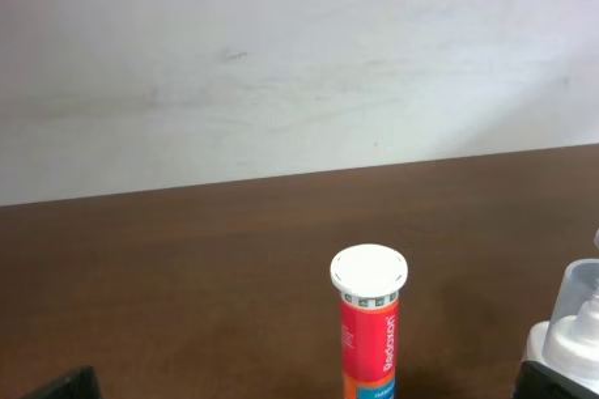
Would rotating the camera to the left push the white bottle at [576, 344] further from the centre of view?
1: yes
2: no
1
Which vertical edge of the frame is the closest one to the white bottle at [576, 344], left or right?
1: left
2: right
2
